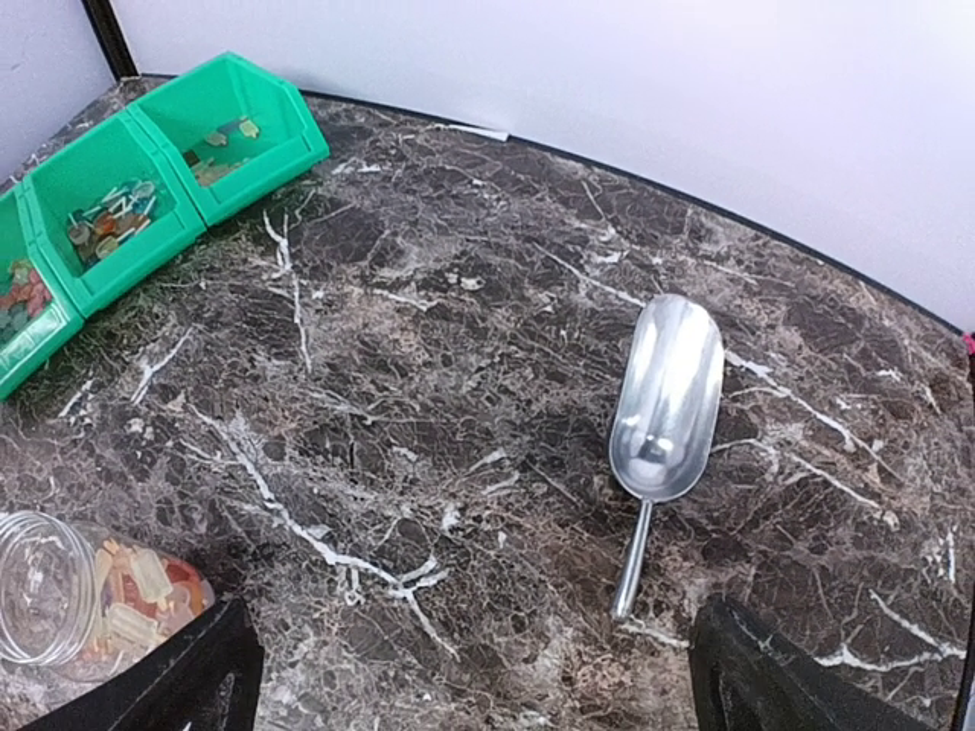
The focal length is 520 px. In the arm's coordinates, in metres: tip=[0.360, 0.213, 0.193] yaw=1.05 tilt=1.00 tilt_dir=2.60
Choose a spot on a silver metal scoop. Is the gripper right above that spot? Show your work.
Silver metal scoop: at (663, 404)
Where the gripper would land: (466, 647)
Gap right in the image ~ 0.102 m
Gap up in the image ~ 0.116 m
Image right, in the arm's axes = (cos(yaw), sin(yaw)) = (cos(1.05), sin(1.05)) = (0.498, 0.867)
Image up, in the arm's axes = (-sin(yaw), cos(yaw)) = (-0.867, 0.498)
Move = gap right * image right + gap up * image up = 0.102 * (0.498, 0.867) + 0.116 * (-0.867, 0.498) = (-0.050, 0.146) m
New position = tip + move = (0.360, 0.213) + (-0.050, 0.146) = (0.310, 0.359) m
Length of the move = sqrt((-0.050)**2 + 0.146**2) = 0.154 m
Lined up (within 0.02 m)? 0.154 >= 0.02, so no
